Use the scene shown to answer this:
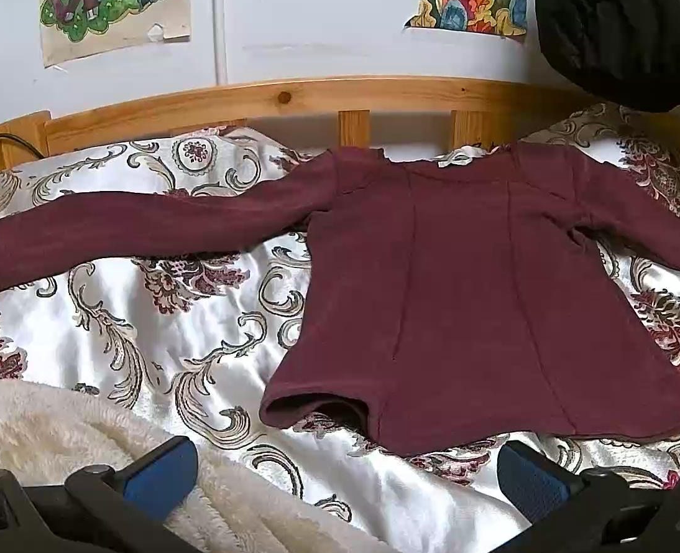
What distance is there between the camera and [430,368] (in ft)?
1.213

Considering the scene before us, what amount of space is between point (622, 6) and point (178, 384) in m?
0.646

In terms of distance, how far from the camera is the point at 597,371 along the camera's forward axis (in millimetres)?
355

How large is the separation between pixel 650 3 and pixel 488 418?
537mm

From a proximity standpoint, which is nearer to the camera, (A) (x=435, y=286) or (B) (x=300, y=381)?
(B) (x=300, y=381)

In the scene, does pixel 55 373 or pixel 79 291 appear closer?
pixel 55 373

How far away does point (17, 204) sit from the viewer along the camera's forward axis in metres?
0.435

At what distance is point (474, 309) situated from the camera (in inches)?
17.31

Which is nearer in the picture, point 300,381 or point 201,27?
point 300,381

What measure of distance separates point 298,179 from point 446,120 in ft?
0.946

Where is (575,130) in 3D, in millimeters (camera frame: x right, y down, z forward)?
(373, -244, 655)

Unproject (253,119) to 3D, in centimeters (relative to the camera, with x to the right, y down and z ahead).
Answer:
(-13.2, -24.3, 68.3)

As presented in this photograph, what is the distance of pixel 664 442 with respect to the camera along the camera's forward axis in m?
0.283

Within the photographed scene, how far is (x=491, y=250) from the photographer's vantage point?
20.29 inches

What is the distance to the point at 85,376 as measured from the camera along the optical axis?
12.60 inches

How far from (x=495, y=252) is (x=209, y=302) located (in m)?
0.319

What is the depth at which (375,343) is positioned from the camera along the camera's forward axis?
0.397 m

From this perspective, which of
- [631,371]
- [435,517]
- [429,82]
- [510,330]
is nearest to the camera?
[435,517]

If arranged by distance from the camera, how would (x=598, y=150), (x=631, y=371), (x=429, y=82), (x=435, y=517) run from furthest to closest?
1. (x=429, y=82)
2. (x=598, y=150)
3. (x=631, y=371)
4. (x=435, y=517)

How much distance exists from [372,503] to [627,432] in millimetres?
202

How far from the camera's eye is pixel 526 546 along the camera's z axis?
0.202 feet

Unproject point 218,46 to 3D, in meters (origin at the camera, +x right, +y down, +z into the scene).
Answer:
(-0.196, -0.379, 0.675)

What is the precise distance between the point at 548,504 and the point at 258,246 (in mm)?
480
